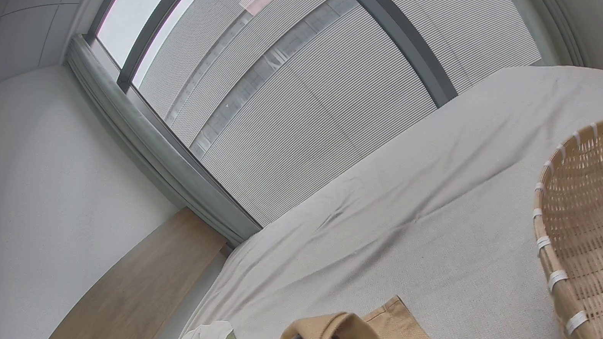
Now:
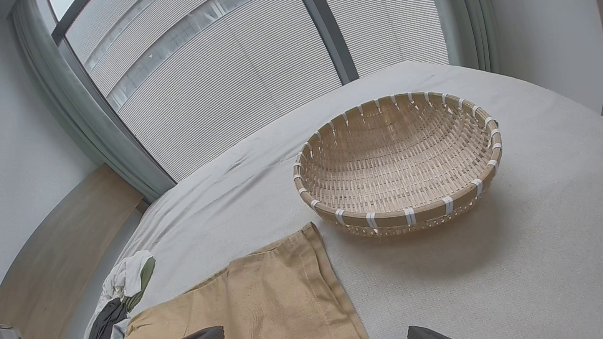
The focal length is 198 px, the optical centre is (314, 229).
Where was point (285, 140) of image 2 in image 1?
[405, 182]
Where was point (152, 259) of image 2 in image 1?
[232, 337]
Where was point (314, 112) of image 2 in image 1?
[428, 141]
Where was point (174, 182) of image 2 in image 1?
[259, 227]
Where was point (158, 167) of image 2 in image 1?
[242, 212]
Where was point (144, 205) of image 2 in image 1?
[228, 249]
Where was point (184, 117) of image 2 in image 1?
[266, 159]
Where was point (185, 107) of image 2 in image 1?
[266, 148]
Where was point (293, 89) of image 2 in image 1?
[383, 117]
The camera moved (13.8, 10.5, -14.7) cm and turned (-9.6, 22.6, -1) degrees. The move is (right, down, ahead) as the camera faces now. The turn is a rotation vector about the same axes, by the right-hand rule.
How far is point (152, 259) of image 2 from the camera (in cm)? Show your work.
Same point in image 1: (232, 337)
Lens distortion: too large to triangulate
Depth by eye: about 52.2 cm
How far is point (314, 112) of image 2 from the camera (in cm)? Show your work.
Same point in image 1: (428, 141)
Lens distortion: too large to triangulate
Depth by eye: about 74.0 cm
